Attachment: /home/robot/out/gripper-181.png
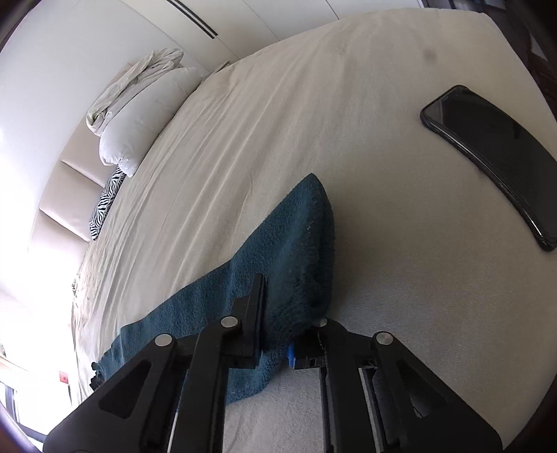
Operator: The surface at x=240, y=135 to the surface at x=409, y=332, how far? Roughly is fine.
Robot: 0.30 meters.
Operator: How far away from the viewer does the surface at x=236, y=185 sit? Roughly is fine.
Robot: 0.24 meters.
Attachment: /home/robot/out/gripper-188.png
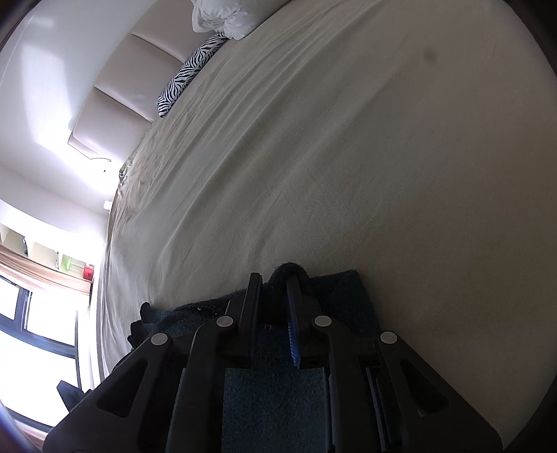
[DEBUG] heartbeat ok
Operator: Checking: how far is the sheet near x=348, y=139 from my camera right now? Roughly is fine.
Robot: 0.12 meters.
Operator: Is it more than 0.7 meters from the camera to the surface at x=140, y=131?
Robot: Yes.
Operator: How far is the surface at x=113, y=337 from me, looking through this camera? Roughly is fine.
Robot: 0.34 meters.
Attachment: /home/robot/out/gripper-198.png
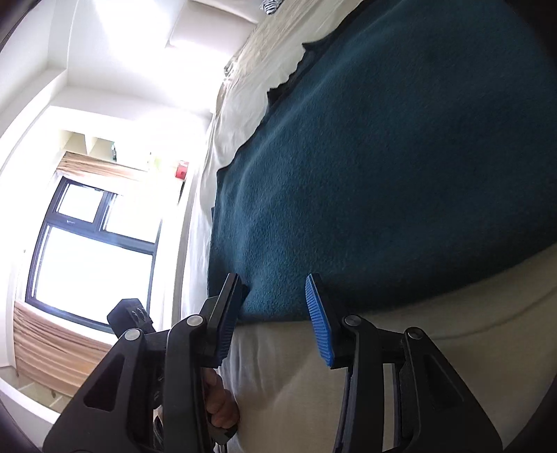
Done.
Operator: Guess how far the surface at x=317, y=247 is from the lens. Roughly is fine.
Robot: 0.13 meters.
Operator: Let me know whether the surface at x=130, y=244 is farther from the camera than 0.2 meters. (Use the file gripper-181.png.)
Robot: Yes.
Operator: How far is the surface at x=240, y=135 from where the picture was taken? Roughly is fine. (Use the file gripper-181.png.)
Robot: 0.29 meters.
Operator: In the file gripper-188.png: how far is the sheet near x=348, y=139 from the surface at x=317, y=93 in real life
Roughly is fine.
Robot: 0.07 meters.
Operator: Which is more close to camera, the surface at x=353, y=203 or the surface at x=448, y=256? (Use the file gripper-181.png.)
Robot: The surface at x=448, y=256.
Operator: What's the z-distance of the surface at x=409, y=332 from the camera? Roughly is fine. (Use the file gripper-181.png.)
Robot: 0.09 meters.
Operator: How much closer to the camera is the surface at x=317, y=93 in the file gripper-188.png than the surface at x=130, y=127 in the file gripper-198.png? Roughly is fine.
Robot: 1.30 meters.
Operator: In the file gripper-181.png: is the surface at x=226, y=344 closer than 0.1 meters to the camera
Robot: Yes.
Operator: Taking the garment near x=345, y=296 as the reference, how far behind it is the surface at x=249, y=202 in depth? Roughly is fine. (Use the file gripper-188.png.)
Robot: 0.07 meters.
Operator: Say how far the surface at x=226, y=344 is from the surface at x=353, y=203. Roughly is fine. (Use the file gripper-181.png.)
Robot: 0.12 meters.
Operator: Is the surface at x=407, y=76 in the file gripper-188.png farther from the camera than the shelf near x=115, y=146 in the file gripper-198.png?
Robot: No.
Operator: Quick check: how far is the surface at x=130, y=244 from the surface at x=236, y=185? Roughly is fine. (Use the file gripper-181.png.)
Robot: 0.36 meters.
